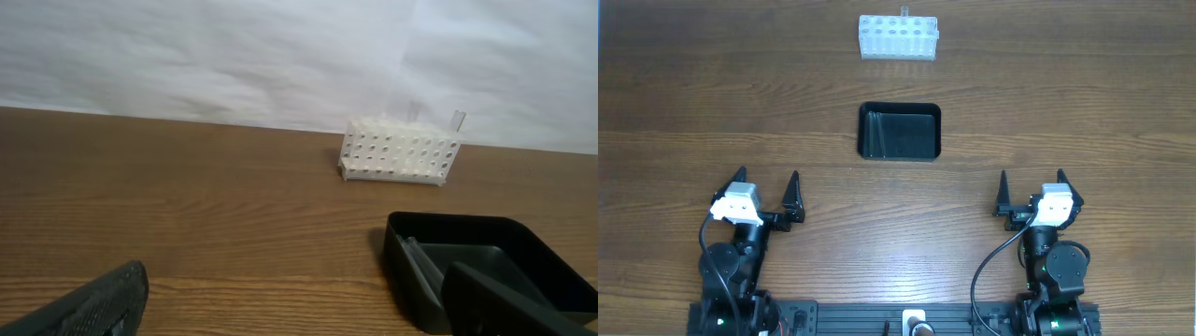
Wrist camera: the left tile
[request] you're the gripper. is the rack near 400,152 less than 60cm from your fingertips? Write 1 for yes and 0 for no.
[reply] 1
